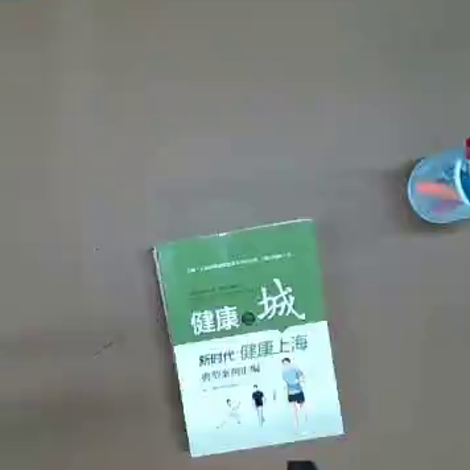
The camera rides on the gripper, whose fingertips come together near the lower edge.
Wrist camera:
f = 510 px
Where do I need to move, side to side and up and down, to be pointing at the book near (242, 291), in metres? No need to be exact. Answer: 0.09 metres right and 0.00 metres up.
How far ahead of your fingertips is the book near (242, 291), counting only the way the gripper faces, in metres? No need to be exact. Answer: 0.41 metres.
